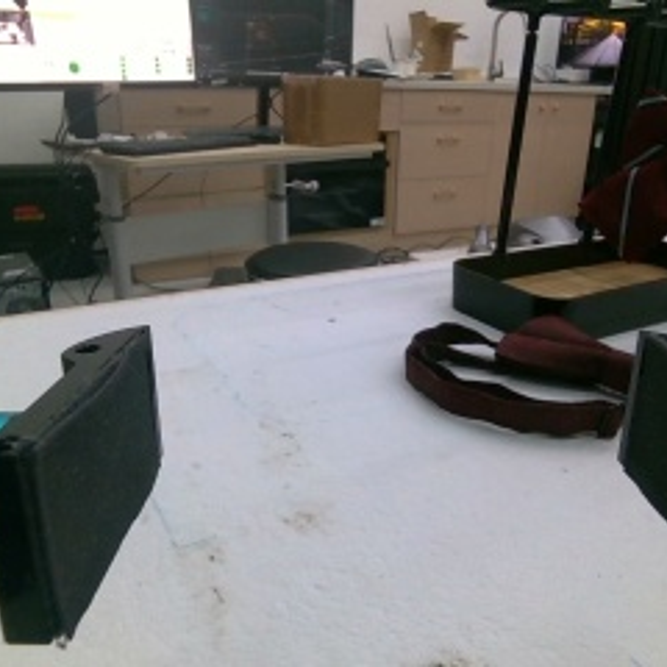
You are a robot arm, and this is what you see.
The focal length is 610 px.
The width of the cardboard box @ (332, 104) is 0.5 feet.
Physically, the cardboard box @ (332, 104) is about 0.8 feet in length.
